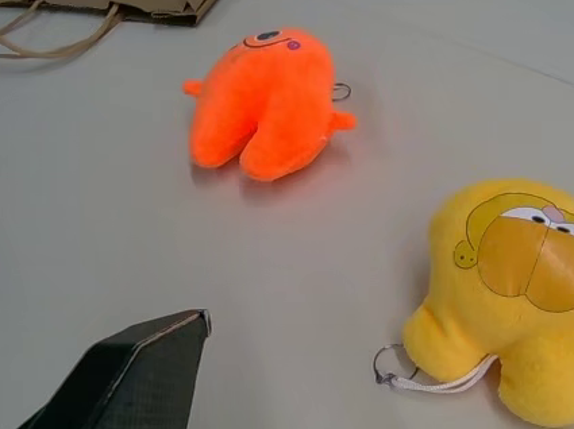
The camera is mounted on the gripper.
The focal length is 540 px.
Suppose a toss meant for the yellow-orange toy at x=526, y=259 hit the orange toy at x=265, y=100 instead. Did it go wide to the right or left of the target, as seen by the camera? Answer in JSON. -> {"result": "left"}
For an observer way out past the yellow-orange toy at x=526, y=259 and the orange toy at x=265, y=100, facing the camera, which would be the foreground object, the orange toy at x=265, y=100 or the yellow-orange toy at x=526, y=259? Answer in JSON. -> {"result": "the orange toy"}
Is the left half of the image free of the yellow-orange toy at x=526, y=259? Answer in JSON. -> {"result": "yes"}
